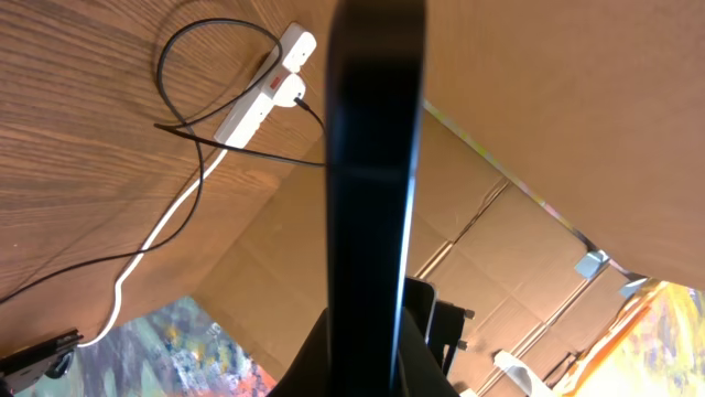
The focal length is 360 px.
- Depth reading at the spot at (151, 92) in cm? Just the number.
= 37.3
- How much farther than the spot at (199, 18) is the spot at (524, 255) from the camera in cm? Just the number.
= 54.2
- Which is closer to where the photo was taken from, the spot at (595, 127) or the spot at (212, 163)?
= spot at (595, 127)
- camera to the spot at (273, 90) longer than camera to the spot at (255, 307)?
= no
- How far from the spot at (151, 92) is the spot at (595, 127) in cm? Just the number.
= 53.1
